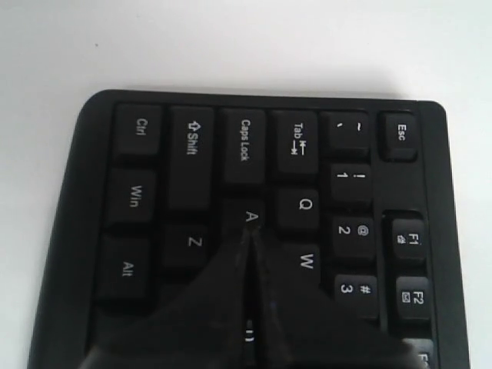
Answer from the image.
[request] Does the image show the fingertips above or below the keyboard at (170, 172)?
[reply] below
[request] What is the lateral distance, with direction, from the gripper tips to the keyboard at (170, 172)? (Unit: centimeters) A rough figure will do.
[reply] 3 left
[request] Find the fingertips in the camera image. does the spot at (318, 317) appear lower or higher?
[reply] lower
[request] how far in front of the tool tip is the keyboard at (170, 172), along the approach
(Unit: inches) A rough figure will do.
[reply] 1
